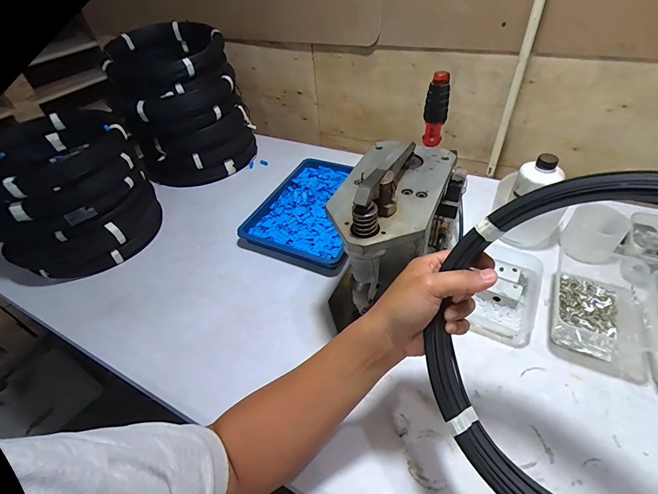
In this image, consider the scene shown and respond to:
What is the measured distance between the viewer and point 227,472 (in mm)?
331

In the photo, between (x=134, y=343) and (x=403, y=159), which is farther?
(x=134, y=343)

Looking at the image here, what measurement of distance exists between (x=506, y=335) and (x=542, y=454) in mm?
165

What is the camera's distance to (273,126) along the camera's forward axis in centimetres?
121.1

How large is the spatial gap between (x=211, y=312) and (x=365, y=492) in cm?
37.7

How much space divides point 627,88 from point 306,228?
70.7cm

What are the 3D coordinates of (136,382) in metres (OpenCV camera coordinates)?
(-0.287, 0.202, 0.495)

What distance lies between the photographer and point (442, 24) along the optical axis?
0.819 meters

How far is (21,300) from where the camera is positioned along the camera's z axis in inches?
25.28

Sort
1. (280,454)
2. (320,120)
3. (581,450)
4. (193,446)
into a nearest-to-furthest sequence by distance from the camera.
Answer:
(193,446), (280,454), (581,450), (320,120)

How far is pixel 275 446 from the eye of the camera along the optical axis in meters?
0.341

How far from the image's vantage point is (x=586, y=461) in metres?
0.403

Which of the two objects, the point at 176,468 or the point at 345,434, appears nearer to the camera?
the point at 176,468

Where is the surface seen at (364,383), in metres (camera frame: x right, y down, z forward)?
(0.037, 0.141, 0.342)

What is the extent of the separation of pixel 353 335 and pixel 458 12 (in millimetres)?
847

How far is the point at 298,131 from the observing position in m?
1.130

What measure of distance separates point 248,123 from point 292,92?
0.220 meters

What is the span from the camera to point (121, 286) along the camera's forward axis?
65.2 centimetres

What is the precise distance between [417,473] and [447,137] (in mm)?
788

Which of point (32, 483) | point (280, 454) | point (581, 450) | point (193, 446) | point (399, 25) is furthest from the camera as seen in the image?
point (399, 25)

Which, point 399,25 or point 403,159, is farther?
point 399,25

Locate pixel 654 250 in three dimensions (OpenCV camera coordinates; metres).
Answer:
(0.577, 0.006, 0.588)

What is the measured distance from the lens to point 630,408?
440mm
